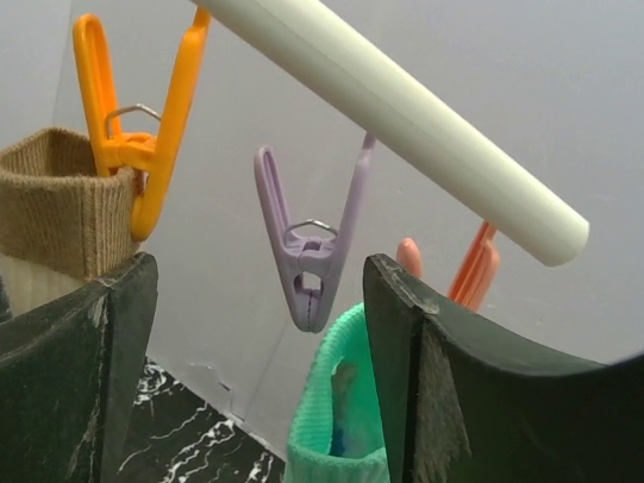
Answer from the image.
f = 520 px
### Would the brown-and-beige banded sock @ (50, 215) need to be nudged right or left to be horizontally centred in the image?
right

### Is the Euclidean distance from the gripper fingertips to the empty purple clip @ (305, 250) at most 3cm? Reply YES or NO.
YES.

